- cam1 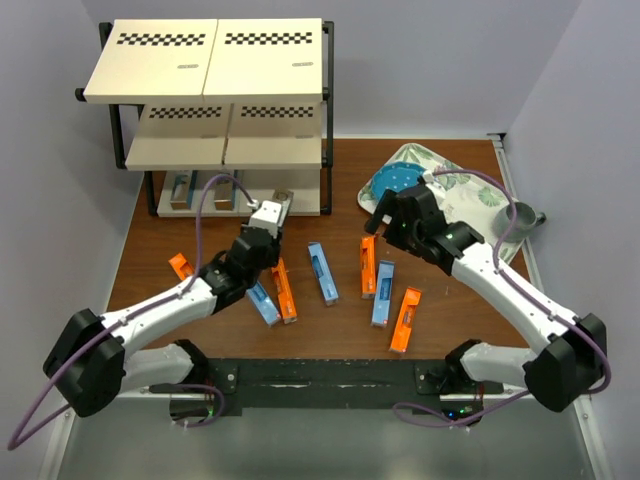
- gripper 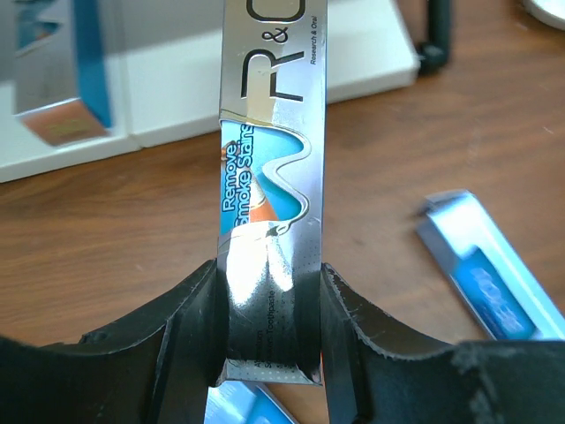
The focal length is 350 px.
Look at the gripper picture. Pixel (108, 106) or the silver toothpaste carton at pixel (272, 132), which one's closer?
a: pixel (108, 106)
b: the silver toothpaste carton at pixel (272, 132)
b: the silver toothpaste carton at pixel (272, 132)
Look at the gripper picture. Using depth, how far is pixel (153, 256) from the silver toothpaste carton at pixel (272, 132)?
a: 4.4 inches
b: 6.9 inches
b: 6.9 inches
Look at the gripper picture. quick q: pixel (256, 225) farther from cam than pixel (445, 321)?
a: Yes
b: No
b: No
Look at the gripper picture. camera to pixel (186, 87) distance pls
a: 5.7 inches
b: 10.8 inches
b: 10.8 inches
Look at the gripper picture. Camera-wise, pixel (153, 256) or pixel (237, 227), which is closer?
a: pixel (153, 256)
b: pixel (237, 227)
b: pixel (237, 227)
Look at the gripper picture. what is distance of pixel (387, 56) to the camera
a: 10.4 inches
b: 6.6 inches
a: 10.4 inches
